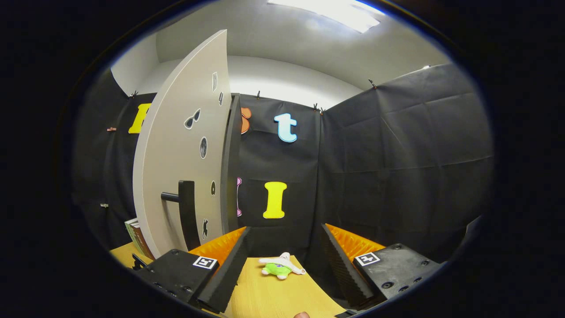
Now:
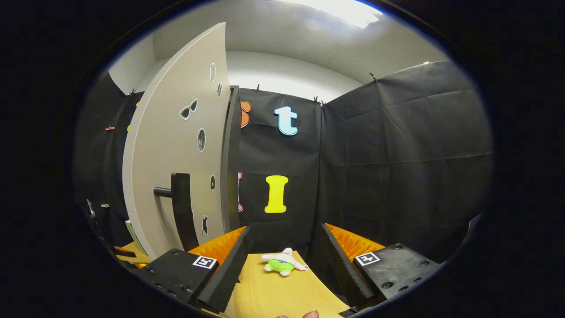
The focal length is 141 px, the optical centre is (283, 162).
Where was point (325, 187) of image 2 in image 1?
[324, 193]
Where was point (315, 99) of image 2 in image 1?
[314, 106]
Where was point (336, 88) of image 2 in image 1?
[335, 94]
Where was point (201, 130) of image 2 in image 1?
[203, 139]
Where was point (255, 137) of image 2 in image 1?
[255, 144]
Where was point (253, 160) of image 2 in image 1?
[253, 166]
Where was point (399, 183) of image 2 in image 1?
[396, 189]
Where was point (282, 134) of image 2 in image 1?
[282, 141]
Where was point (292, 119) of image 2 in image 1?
[291, 126]
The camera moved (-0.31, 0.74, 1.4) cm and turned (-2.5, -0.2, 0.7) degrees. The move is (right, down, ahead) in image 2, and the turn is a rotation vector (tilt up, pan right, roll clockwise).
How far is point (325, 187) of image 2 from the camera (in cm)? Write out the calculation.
In image 1: (324, 193)
Lens distortion: too large to triangulate
Depth by eye: about 101.5 cm
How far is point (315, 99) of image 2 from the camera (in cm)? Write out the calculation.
In image 1: (314, 106)
Lens distortion: too large to triangulate
Depth by eye: about 118.9 cm
